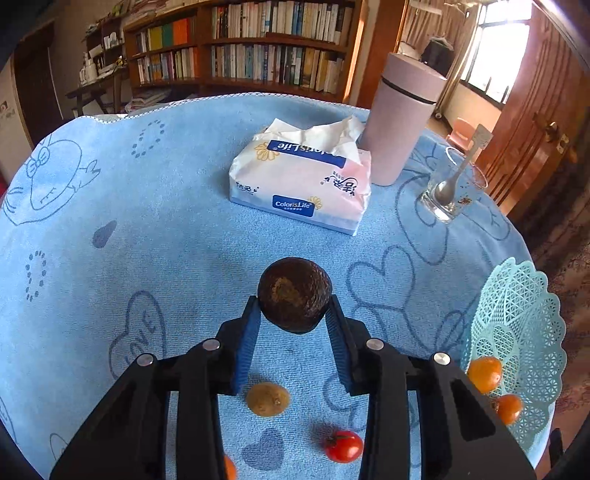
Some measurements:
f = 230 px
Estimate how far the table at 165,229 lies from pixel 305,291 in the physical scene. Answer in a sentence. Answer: The direct distance between pixel 305,291 and the table at 165,229 works out to 6.3 inches.
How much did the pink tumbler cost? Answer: The photo can't show that.
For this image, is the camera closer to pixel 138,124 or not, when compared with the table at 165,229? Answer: No
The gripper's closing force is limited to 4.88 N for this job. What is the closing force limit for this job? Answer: 4.88 N
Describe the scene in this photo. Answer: A black gripper reaches over a table covered with a light blue patterned cloth, with a round dark brown object between its jaws. Around it are a pack of tissues, a pink tumbler, a clear glass with a spoon, a lacy turquoise basket and some small round fruits or tomatoes. Full bookshelves and a bright window are visible in the background.
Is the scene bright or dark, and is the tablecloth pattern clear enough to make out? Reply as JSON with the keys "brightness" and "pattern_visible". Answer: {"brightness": "bright", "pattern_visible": true}
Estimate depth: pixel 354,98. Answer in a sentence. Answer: Seen from the camera, pixel 354,98 lies at a depth of 39.9 inches.
